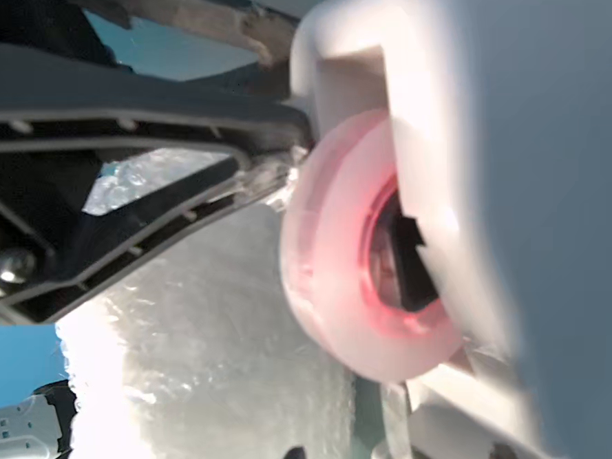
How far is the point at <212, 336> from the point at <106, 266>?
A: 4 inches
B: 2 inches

B

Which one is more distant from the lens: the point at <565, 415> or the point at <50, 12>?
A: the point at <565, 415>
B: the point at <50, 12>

B

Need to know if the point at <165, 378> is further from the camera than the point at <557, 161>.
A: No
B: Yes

B

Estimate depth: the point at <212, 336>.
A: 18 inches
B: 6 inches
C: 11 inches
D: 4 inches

B

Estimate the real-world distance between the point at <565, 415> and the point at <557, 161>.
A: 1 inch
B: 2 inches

B

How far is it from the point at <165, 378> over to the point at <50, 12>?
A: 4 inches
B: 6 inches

A

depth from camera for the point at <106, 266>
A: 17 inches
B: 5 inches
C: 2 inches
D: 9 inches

B

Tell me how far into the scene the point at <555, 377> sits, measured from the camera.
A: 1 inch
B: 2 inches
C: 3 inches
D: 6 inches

C

